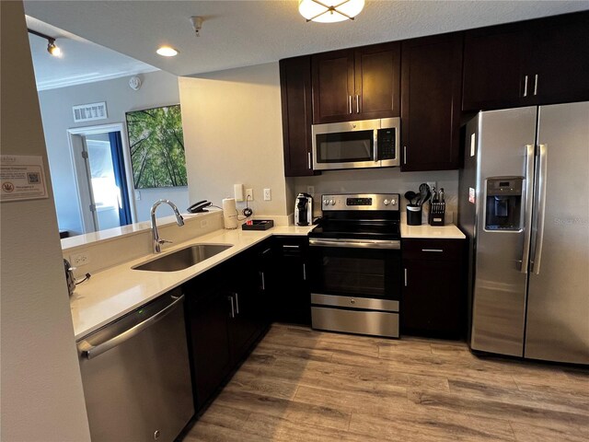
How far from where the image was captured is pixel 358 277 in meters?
2.61

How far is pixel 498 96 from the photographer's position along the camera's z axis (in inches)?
92.7

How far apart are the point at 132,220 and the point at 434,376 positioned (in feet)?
13.9

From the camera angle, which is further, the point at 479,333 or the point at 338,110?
the point at 338,110

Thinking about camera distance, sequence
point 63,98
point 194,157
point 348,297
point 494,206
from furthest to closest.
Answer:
point 63,98 → point 194,157 → point 348,297 → point 494,206

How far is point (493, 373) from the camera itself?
83.8 inches

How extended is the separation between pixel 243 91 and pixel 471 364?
292cm

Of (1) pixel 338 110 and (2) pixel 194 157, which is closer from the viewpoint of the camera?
(1) pixel 338 110

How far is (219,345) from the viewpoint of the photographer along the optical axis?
1.96m

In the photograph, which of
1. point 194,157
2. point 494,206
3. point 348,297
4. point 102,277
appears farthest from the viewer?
point 194,157

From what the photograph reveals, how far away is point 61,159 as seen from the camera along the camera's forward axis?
4.63 metres

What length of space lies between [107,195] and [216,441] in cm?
489

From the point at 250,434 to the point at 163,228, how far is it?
4.72ft

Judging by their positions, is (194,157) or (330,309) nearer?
(330,309)

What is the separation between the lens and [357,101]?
2678mm

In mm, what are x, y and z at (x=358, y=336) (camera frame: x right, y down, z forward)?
(535, 965, 2664)

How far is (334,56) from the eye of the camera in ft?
8.76

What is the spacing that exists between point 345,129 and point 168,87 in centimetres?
255

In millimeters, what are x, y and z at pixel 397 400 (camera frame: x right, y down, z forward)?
(614, 1071, 1906)

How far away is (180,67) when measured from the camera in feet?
9.52

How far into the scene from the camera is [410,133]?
2598 millimetres

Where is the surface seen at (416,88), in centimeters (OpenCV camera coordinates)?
(97, -105, 254)

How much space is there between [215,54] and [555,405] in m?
3.33
